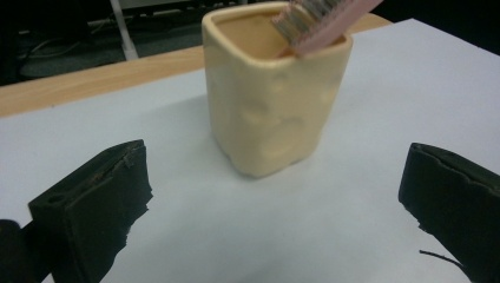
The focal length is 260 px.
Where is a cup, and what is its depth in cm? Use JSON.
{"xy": [274, 96], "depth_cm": 15.1}
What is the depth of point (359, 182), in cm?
22.3
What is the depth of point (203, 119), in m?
0.268
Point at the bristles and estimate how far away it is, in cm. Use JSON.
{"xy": [307, 18], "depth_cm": 13.9}
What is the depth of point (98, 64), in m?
1.433
